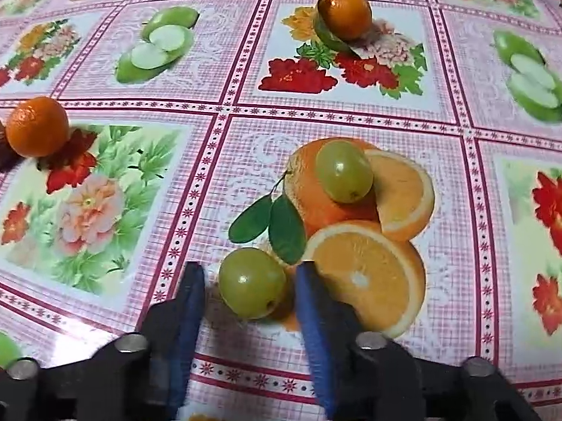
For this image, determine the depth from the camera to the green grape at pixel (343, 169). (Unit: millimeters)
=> 135
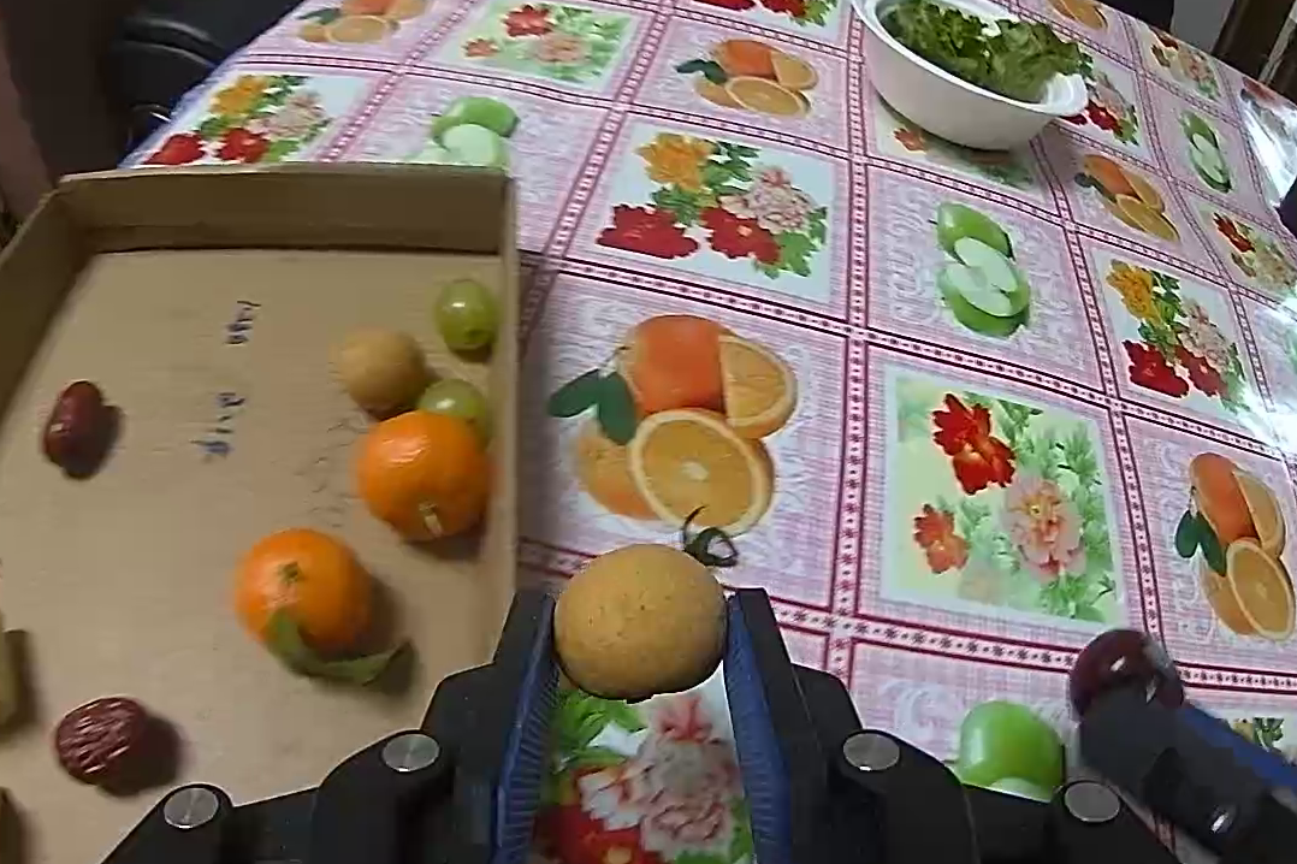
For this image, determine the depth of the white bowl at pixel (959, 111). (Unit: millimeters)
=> 336
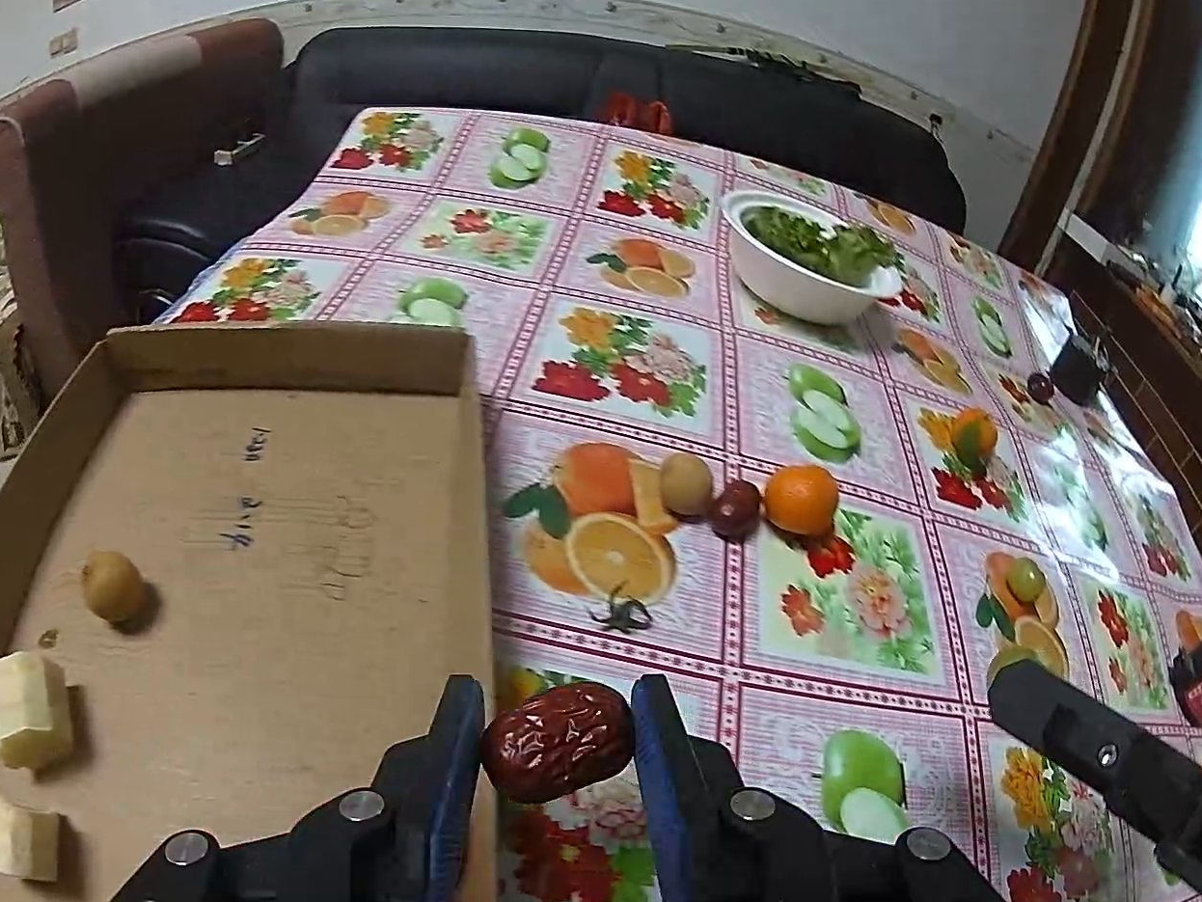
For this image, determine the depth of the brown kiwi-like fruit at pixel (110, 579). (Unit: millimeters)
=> 168
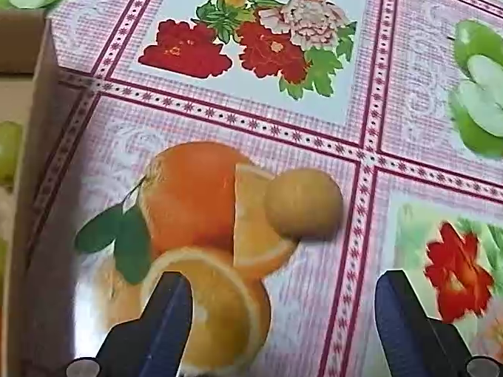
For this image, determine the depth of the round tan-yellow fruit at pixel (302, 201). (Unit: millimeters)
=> 156
